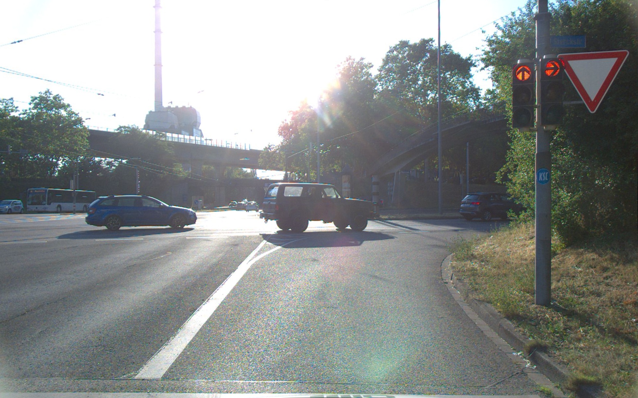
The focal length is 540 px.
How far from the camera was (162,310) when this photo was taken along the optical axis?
7123 millimetres

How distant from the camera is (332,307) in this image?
7.33m

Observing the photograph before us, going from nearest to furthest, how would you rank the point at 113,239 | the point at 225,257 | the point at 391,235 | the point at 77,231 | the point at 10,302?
1. the point at 10,302
2. the point at 225,257
3. the point at 113,239
4. the point at 391,235
5. the point at 77,231

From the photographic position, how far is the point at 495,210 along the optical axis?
30.6 m

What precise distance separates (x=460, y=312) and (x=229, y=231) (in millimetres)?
16434

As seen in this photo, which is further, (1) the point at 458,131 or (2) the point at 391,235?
(1) the point at 458,131

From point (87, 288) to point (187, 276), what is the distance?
186cm

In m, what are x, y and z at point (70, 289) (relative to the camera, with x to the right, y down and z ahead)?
(-4.17, 1.47, 8.84)

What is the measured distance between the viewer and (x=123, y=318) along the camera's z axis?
677 cm

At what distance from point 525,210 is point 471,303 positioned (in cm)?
820

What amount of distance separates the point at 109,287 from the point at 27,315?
2220 millimetres

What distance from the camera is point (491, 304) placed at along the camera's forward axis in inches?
281

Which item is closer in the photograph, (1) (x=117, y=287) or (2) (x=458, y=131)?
(1) (x=117, y=287)

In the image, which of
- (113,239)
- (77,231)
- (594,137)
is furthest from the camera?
(77,231)

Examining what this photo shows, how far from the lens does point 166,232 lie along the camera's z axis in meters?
22.0

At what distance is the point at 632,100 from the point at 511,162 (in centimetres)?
434

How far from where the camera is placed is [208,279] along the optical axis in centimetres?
969

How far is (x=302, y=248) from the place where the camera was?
1527cm

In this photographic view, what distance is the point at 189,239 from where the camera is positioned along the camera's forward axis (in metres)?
18.6

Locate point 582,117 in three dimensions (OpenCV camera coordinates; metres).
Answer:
(4.64, -1.35, 9.63)

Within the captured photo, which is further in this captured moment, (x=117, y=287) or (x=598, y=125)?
(x=598, y=125)

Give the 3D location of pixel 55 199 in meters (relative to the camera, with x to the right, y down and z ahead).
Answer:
(-32.51, 0.44, 64.84)

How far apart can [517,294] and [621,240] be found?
11.4 feet
